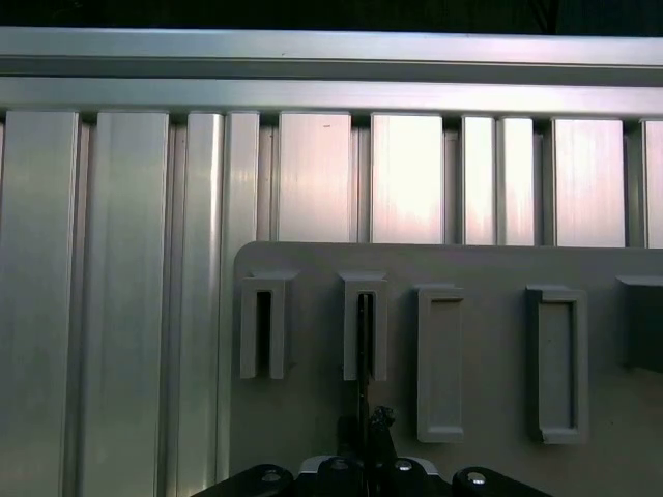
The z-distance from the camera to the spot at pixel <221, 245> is 174 millimeters.
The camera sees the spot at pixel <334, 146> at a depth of 176 millimeters.
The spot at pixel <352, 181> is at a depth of 177 millimeters.
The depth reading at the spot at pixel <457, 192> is 179 millimeters.
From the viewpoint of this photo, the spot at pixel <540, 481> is 164 millimeters away.
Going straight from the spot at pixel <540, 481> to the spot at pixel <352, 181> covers 145 millimeters.
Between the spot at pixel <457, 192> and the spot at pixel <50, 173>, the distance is 176 millimeters.
